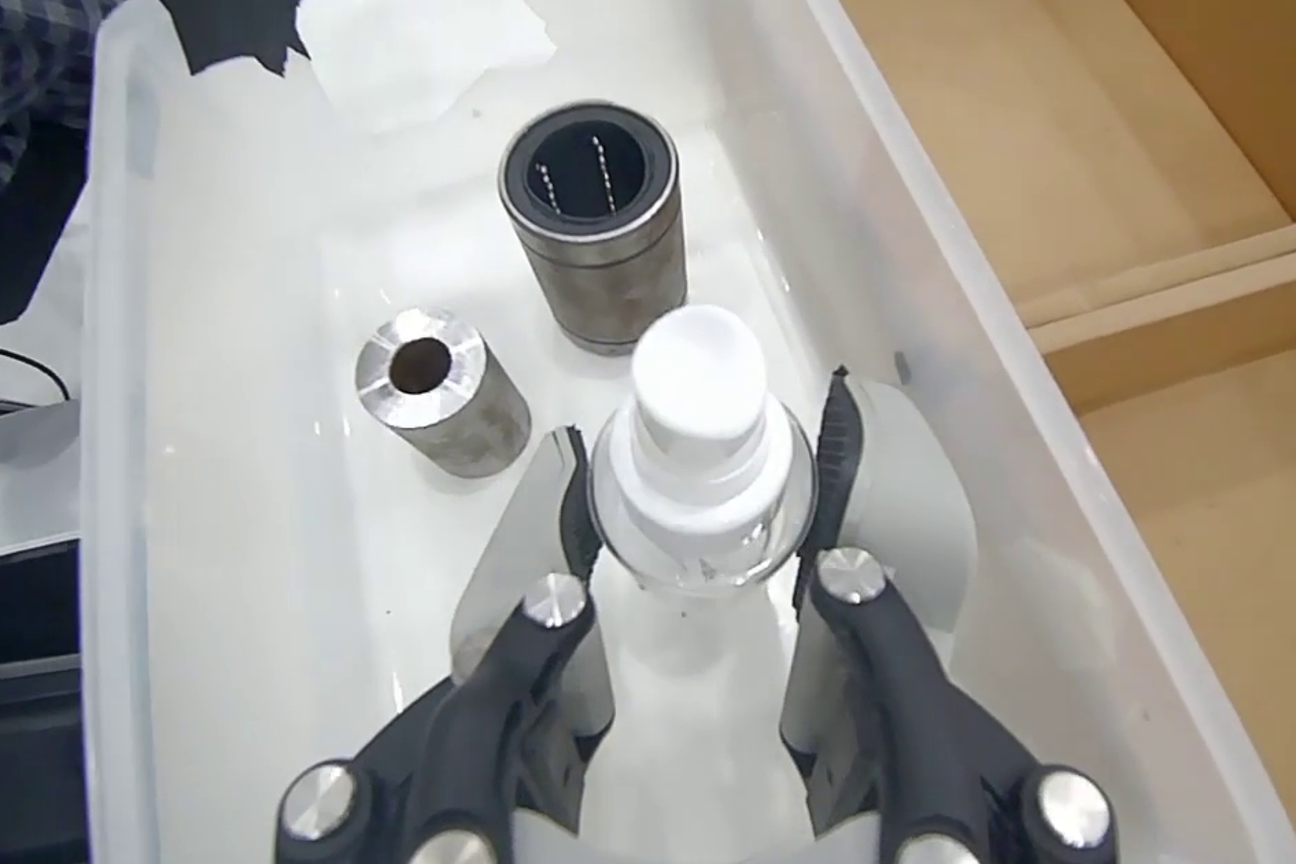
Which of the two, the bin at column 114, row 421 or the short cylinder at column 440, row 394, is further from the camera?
the short cylinder
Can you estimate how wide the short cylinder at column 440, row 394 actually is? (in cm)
3.5 cm
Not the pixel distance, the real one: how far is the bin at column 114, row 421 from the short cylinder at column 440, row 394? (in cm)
7.1 cm
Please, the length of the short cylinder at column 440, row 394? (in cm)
5.8 cm
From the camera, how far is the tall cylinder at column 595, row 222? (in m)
0.178 m
